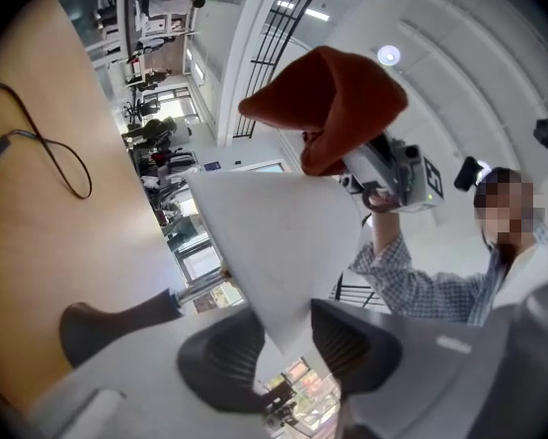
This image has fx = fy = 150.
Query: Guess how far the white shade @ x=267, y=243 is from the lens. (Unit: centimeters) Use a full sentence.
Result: The distance between the lens and the white shade @ x=267, y=243 is 9.9 cm.
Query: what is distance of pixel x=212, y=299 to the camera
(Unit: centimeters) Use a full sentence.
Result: The distance between the lens and pixel x=212, y=299 is 293.4 cm.
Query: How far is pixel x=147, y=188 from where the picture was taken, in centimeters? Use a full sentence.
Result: The depth of pixel x=147, y=188 is 284.5 cm.
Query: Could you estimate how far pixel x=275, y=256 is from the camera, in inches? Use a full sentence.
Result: The camera sees pixel x=275, y=256 at a depth of 3.9 in.
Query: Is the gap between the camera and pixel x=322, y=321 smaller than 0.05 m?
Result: no
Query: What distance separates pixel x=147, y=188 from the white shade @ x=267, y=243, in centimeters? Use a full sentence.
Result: The straight-line distance between pixel x=147, y=188 and the white shade @ x=267, y=243 is 407.2 cm.
